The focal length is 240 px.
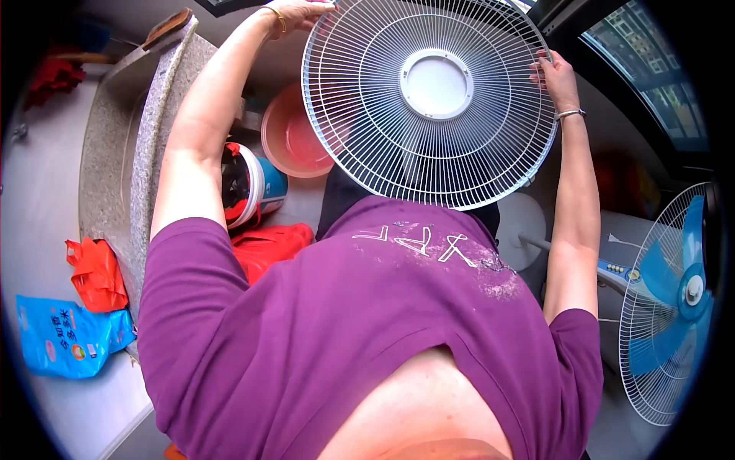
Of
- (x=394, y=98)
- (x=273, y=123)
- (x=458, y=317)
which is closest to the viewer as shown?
(x=458, y=317)

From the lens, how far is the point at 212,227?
0.172 m

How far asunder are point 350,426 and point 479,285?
0.159 meters

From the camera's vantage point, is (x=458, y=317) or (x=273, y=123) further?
(x=273, y=123)

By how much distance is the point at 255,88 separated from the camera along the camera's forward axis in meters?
0.935

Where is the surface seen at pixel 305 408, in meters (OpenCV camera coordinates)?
(-0.031, 0.099, 0.107)

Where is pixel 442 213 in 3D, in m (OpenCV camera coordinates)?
(0.127, -0.034, 0.340)

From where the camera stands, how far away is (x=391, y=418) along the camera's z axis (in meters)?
0.116

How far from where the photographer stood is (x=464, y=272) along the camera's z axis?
0.204 meters

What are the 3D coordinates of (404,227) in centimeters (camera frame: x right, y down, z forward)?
(5.1, -0.9, 25.6)

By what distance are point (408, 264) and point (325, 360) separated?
0.105m

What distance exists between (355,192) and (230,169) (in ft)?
1.588

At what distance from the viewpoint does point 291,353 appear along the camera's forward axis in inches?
5.22

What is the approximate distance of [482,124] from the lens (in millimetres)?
355

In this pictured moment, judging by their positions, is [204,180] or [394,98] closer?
[204,180]

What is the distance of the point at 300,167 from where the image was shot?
1.011 m

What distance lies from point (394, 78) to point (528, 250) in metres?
0.957

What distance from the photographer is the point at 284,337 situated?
140 millimetres

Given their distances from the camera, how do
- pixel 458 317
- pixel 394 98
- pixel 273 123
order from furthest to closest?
pixel 273 123
pixel 394 98
pixel 458 317

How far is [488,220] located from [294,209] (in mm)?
864

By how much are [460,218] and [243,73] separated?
0.372 m

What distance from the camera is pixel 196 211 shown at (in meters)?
0.170
